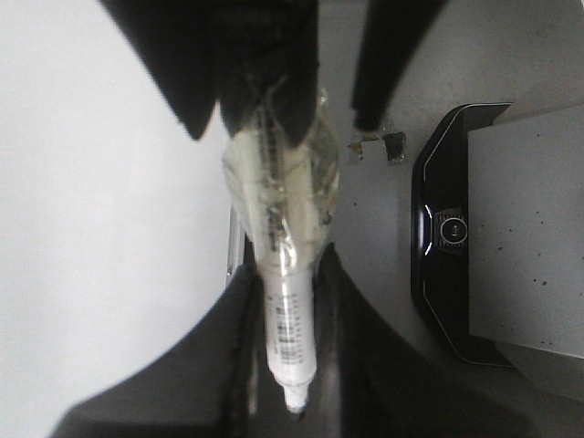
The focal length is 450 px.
In this image, the depth of the spot at pixel column 416, row 192 is roughly 98.6 cm.
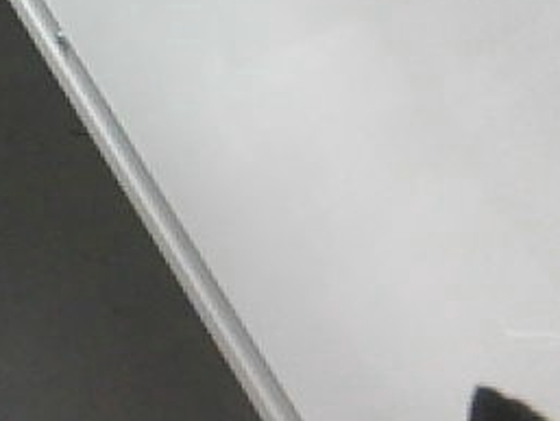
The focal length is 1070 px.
In this image, the depth of the spot at pixel column 476, row 363 is roughly 37.3 cm.
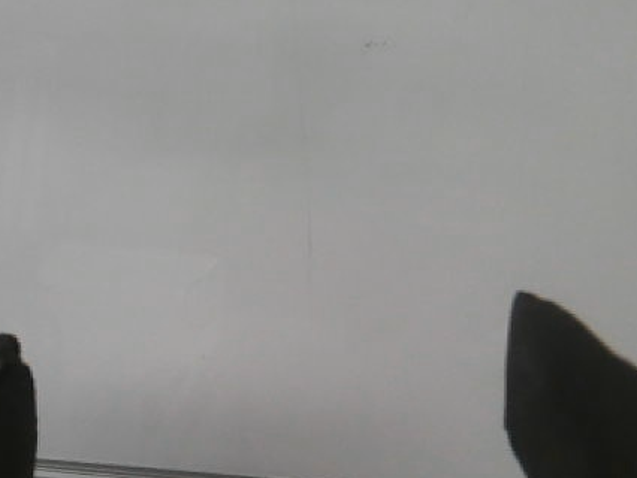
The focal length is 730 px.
In this image, the depth of the spot at pixel column 571, row 372 is roughly 10.0 cm.
